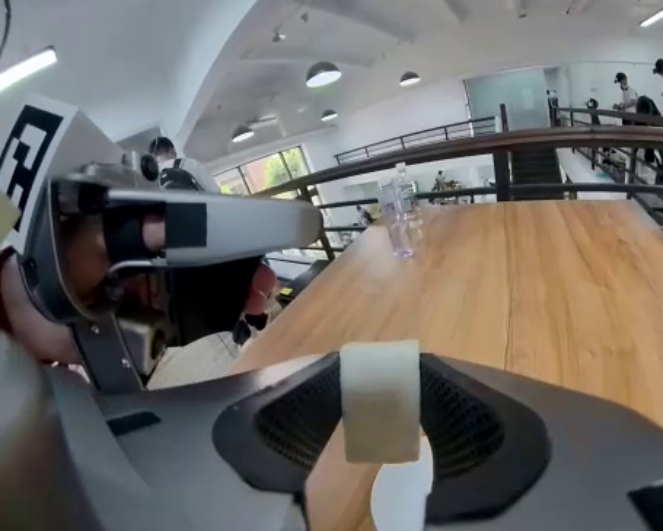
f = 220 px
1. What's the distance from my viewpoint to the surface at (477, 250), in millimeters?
Approximately 476 mm.
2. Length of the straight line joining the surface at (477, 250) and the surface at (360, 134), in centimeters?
It comes to 671.0 cm.
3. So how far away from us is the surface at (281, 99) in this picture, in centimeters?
Approximately 466.6 cm.
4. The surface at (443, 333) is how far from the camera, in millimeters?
345 mm or so.
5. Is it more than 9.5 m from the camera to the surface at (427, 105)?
no
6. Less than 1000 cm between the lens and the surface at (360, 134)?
yes
